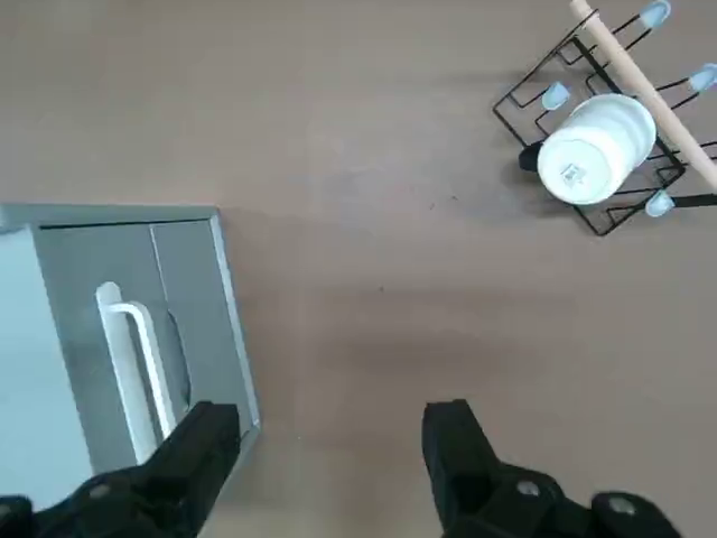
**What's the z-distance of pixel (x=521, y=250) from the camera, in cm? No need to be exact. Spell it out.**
sixty centimetres

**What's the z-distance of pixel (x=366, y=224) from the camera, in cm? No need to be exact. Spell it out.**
sixty-one centimetres

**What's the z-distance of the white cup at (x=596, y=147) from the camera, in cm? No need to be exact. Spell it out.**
forty-two centimetres

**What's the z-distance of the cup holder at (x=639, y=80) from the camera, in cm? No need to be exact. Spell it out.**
thirty-nine centimetres

